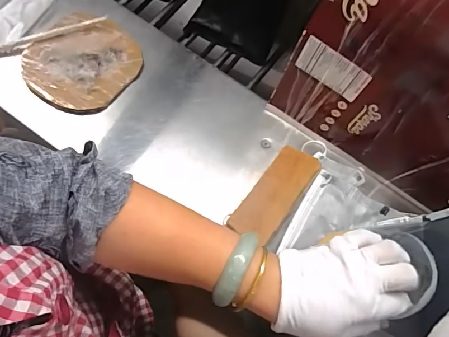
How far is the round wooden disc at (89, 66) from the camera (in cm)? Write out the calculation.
Edge pixels: (29, 90), (141, 51)
Real size ≈ 16.6 cm
Size in the image = √((141 − 29)² + (90 − 51)²) = 119 px
Focal length ≈ 370 px
Distance = focal length × real size ÷ size in the image = 370 × 16.6 ÷ 119 = 51.6 cm
